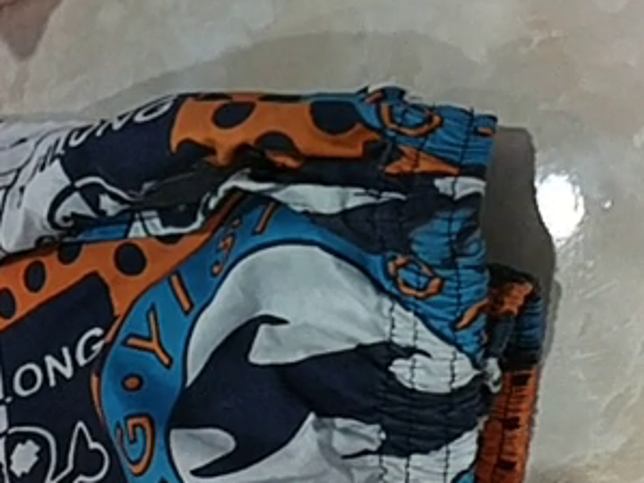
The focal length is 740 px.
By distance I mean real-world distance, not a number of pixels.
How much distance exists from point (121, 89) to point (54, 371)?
12.3 cm

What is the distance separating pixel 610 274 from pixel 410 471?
0.08m

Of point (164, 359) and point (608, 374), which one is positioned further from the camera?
point (164, 359)

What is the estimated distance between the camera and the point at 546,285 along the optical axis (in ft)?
0.67

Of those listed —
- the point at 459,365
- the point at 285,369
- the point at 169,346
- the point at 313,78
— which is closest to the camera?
the point at 459,365

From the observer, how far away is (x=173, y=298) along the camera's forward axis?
0.735ft

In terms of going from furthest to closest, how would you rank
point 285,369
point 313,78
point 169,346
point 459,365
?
point 313,78
point 169,346
point 285,369
point 459,365

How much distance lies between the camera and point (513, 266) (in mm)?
210

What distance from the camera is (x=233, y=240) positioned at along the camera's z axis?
0.697 feet

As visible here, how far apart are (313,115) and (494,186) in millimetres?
61

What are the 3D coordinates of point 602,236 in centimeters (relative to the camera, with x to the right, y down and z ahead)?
(7.9, -0.1, 19.8)

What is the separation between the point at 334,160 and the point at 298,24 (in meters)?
0.08

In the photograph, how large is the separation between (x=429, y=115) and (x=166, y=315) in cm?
10.1

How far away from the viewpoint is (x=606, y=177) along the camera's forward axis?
198 mm

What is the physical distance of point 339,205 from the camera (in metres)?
0.20

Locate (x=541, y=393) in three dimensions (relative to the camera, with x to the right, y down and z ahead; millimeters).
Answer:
(63, 45, 204)

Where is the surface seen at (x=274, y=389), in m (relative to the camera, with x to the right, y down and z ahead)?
(-0.013, 0.041, 0.201)

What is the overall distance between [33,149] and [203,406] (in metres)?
0.12

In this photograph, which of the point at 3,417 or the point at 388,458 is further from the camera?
the point at 3,417

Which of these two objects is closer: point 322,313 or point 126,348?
point 322,313

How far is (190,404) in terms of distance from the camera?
0.705 ft

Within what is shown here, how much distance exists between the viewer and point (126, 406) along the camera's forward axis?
228mm

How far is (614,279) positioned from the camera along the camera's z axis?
0.20 metres
